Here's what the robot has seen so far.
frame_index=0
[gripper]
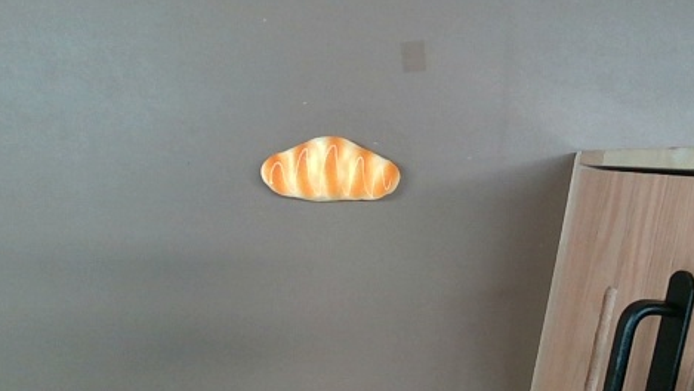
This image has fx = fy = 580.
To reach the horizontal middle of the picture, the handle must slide left.
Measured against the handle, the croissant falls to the left in the image.
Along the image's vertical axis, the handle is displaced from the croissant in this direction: down.
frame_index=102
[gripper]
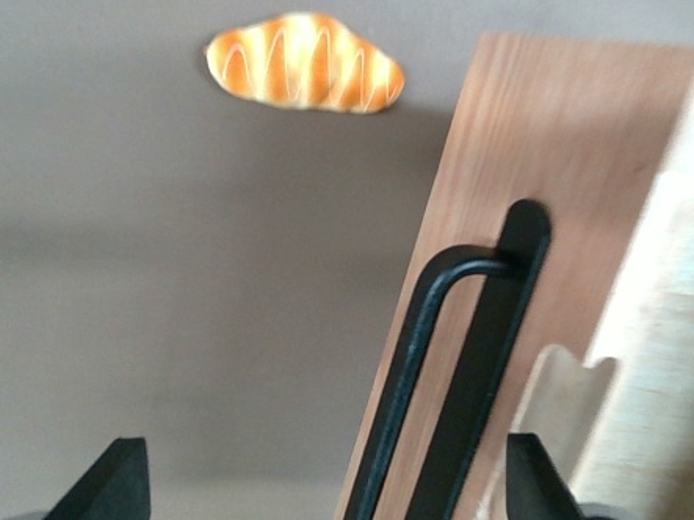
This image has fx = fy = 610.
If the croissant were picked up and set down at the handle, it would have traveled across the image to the right.
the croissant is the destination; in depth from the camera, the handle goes farther
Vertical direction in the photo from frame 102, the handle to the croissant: up.
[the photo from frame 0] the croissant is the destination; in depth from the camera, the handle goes farther
